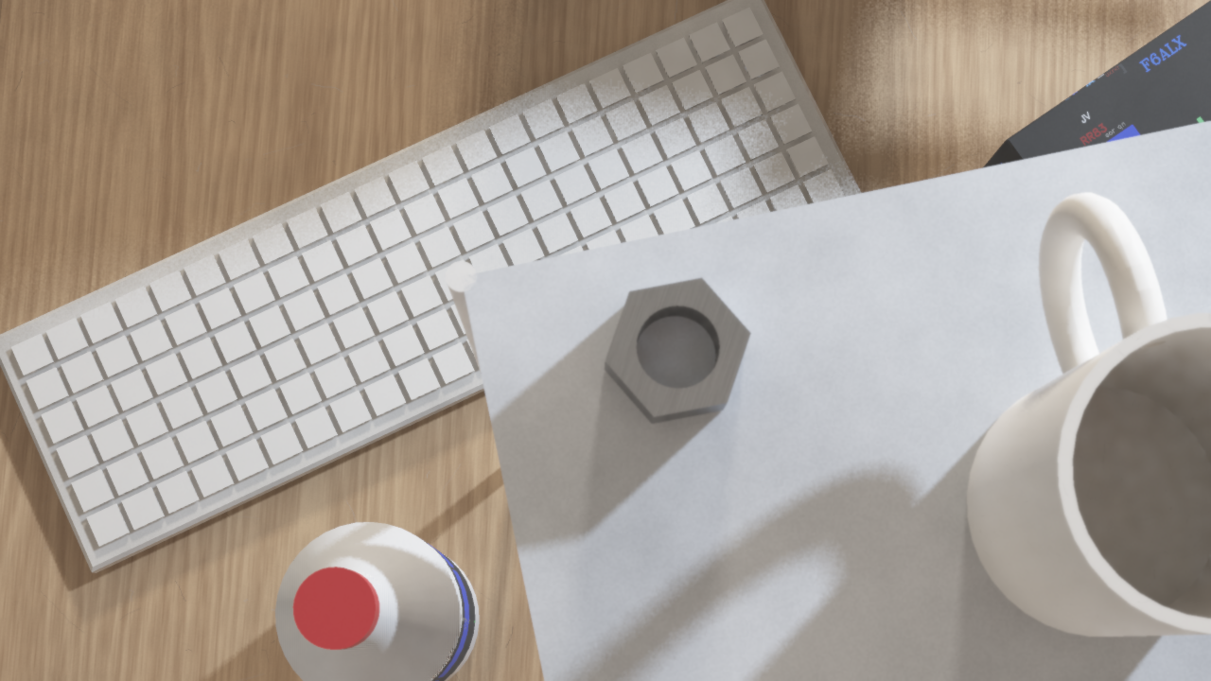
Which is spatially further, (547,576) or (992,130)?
(992,130)

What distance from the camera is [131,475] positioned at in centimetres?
105.9

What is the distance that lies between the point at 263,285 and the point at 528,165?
0.148m

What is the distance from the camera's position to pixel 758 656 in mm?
532

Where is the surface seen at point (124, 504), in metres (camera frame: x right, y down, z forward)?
(-0.240, 0.082, 1.057)

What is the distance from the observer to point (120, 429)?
106.3 centimetres

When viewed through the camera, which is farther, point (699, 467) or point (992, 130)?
point (992, 130)

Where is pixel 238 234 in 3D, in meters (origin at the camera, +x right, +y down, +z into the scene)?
(-0.187, -0.054, 1.081)

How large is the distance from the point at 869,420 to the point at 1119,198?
8.8 cm

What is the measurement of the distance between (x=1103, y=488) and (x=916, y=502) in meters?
0.047

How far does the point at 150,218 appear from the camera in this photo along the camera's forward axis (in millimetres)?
1096

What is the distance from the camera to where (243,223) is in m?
1.083

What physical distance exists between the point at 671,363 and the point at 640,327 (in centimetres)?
2.0

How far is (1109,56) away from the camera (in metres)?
1.113

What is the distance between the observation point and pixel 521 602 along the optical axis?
1.069 m

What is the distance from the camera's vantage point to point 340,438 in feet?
3.498
